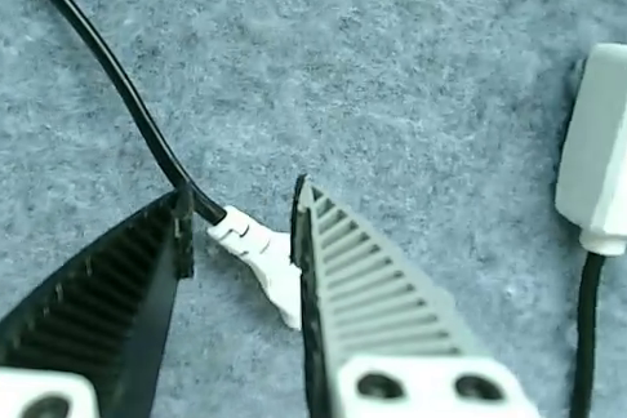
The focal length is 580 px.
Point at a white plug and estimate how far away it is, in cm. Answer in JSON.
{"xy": [599, 176], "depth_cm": 15.1}
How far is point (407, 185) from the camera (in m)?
0.162
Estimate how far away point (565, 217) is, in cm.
16.9
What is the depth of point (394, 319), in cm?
8.9
